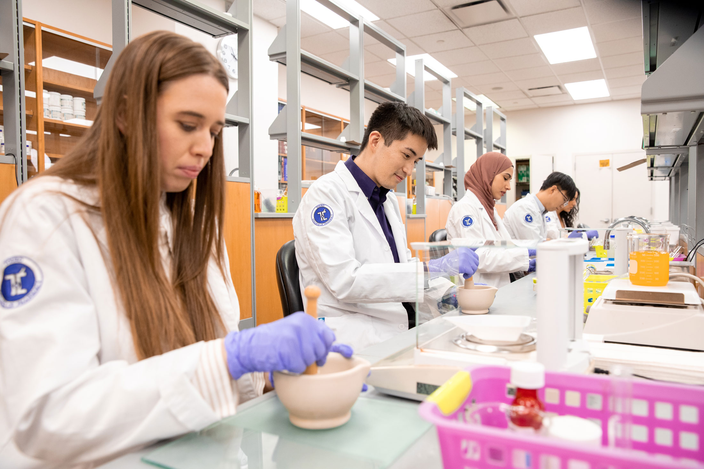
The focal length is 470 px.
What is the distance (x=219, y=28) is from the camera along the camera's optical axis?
2510 mm

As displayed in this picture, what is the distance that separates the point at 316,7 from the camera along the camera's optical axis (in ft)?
14.2

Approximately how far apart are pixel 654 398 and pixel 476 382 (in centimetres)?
18

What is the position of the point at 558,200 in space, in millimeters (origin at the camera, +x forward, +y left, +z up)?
(4066, -1793, 291)

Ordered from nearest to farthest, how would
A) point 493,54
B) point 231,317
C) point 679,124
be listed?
1. point 231,317
2. point 679,124
3. point 493,54

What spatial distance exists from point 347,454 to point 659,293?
39.1 inches

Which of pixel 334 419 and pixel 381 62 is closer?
pixel 334 419

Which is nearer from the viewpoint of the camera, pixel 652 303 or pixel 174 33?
pixel 174 33

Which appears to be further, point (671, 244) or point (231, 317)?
point (671, 244)

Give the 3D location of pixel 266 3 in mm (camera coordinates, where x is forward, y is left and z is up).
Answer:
(4348, 796, 2144)

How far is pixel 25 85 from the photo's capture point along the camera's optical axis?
110 inches

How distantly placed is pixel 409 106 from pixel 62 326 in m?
1.47

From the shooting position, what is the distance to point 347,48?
5.36 meters

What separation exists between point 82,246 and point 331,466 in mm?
501

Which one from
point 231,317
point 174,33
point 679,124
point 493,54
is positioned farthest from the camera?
point 493,54

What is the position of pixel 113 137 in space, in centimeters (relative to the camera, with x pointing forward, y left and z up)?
(76, 38, 16)

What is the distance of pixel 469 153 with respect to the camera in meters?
8.69

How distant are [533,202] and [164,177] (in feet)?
12.2

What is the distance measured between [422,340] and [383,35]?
3.34 metres

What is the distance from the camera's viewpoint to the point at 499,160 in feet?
10.1

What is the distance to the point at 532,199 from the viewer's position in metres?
4.05

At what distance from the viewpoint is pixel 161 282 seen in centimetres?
80

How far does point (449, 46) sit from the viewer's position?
5258 mm
